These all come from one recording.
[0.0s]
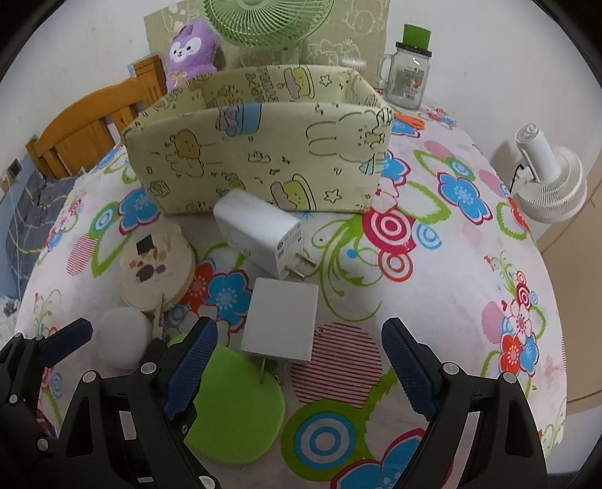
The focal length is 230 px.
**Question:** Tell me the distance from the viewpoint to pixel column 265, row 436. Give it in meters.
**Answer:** 0.104

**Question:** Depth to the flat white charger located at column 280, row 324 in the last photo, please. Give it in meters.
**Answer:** 0.124

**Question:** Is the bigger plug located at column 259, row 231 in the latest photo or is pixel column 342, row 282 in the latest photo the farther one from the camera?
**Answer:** pixel column 342, row 282 in the latest photo

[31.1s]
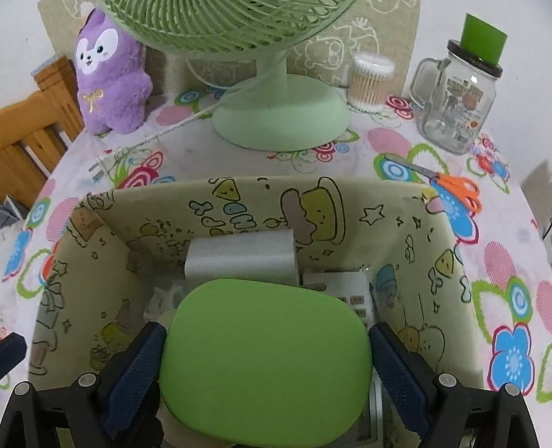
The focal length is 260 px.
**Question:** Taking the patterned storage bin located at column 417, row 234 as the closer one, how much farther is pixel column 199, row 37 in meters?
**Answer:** 0.029

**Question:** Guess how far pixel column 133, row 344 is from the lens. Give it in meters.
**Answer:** 0.083

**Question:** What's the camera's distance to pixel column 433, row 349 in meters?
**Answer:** 0.094

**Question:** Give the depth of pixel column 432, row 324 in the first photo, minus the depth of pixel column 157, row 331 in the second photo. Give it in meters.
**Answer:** 0.050

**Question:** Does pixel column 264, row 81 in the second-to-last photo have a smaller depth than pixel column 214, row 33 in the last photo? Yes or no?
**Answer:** No.

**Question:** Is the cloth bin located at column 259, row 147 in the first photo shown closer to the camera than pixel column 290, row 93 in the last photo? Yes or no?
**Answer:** Yes.

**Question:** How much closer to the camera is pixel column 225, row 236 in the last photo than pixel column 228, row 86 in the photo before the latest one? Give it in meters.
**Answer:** 0.073

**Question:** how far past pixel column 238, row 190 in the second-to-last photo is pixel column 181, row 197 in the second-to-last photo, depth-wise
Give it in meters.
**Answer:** 0.023

